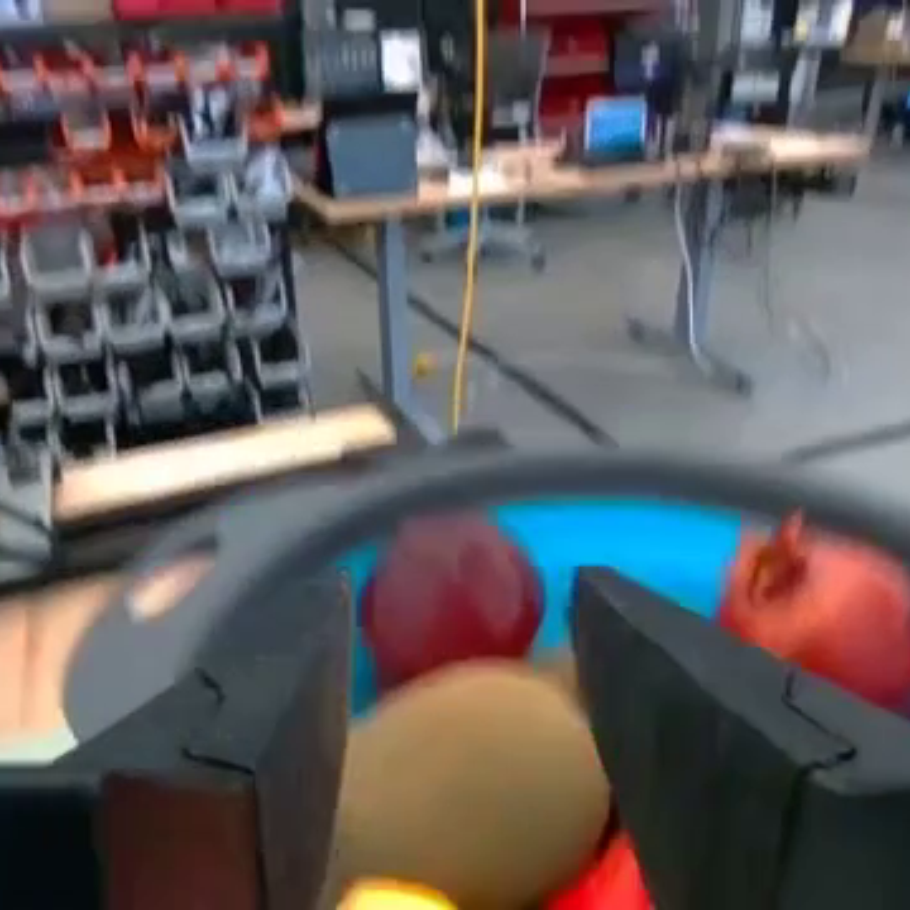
**Question:** If the robot moves its gripper to the right, does the gripper move away from the pomegranate-like red ball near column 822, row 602?
**Answer:** No.

**Question:** With the pomegranate-like red ball as the reference, is the olive-brown kiwi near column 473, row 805 to its left or right in the image?
**Answer:** left

**Question:** On screen, must the pomegranate-like red ball move down or up to reach the olive-brown kiwi?
**Answer:** down

